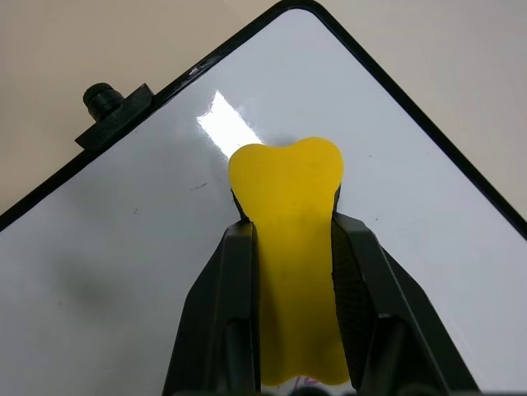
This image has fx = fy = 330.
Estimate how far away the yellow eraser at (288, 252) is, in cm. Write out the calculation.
True size ≈ 6.6 cm
Opposite edges: (285, 146), (292, 379)
Apparent size = √((292 - 285)² + (379 - 146)²) = 233 px
Depth = focal length × true size / apparent size = 330 × 6.6 / 233 = 9.3 cm
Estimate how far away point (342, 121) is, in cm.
11.4
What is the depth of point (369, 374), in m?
0.07
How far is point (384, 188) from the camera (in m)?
0.11
